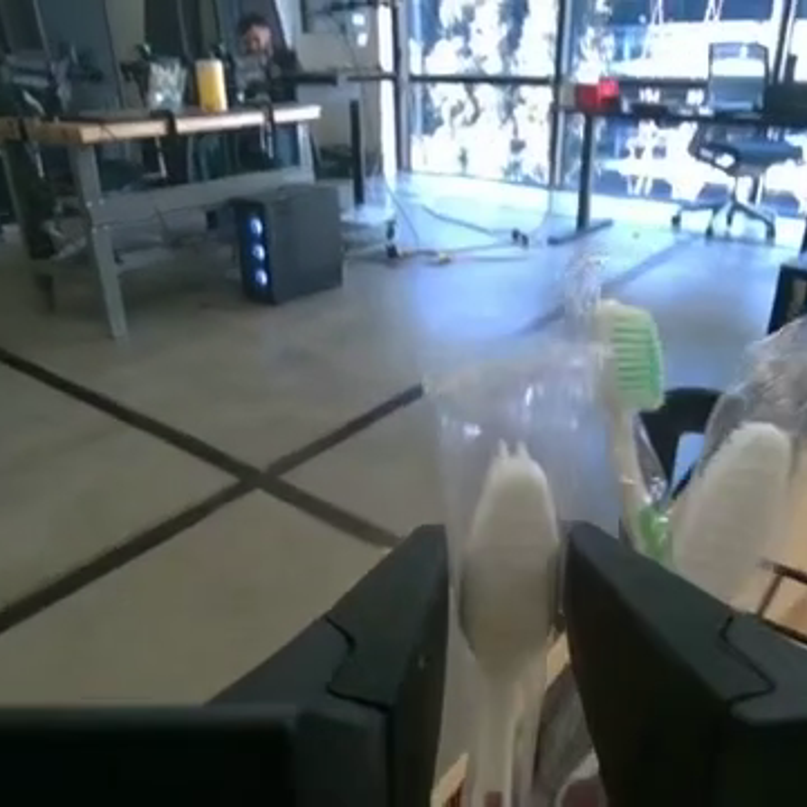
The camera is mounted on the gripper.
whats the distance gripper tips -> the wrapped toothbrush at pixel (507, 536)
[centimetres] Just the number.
1.2

